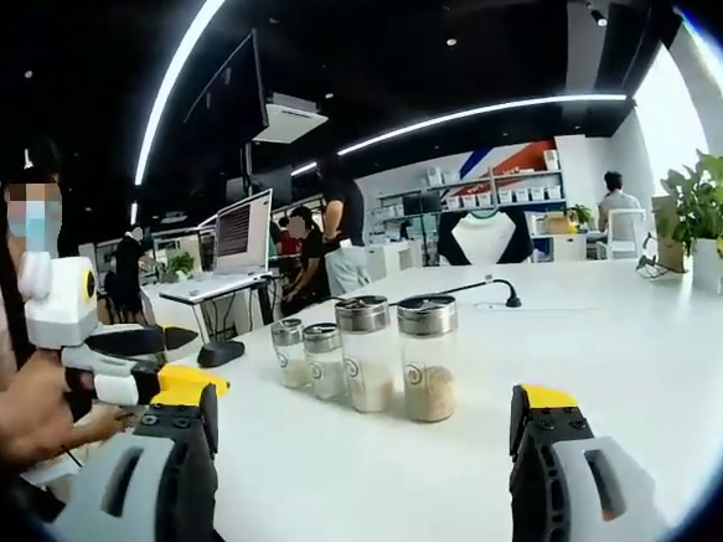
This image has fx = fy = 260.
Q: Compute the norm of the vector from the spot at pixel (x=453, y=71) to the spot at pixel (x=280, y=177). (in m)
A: About 2.60 meters.
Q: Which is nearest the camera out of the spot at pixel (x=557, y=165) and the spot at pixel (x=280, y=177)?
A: The spot at pixel (x=280, y=177).
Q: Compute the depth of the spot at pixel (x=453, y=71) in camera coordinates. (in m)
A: About 2.46 meters.
